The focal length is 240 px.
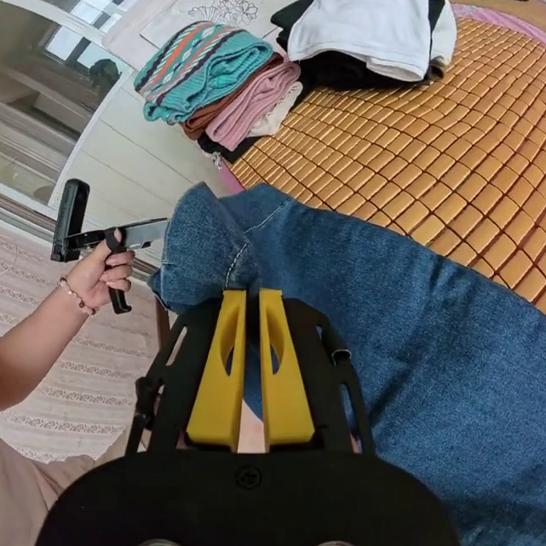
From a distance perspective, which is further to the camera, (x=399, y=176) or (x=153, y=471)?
(x=399, y=176)

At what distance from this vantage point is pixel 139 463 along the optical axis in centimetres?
3.9

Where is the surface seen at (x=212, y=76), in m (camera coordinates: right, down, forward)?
(-0.113, -0.409, 0.390)

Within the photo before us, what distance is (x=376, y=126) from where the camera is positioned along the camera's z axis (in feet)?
1.071

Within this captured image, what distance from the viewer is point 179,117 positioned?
41.6 centimetres

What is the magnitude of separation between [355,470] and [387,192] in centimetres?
31.0

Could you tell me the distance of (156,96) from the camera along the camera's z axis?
0.396 meters

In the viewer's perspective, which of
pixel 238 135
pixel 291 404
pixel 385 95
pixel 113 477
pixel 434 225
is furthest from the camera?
pixel 238 135

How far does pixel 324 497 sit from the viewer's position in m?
0.037

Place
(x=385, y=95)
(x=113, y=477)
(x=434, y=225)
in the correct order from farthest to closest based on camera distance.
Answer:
(x=385, y=95)
(x=434, y=225)
(x=113, y=477)

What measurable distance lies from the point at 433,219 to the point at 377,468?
271 mm

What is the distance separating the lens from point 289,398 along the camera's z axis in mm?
66

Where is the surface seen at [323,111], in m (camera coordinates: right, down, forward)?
(0.107, -0.327, 0.422)

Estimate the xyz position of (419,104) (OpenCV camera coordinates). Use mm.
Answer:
(239, -271, 292)

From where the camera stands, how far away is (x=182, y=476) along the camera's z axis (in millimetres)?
38

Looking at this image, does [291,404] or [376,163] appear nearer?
[291,404]

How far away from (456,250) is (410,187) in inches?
3.89

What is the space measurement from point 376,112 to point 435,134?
11.9 cm

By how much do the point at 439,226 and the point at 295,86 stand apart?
1.417 feet

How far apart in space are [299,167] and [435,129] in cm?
22.9

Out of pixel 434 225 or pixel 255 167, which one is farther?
pixel 255 167

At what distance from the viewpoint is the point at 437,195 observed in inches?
9.45

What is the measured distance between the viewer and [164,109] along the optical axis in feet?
1.347
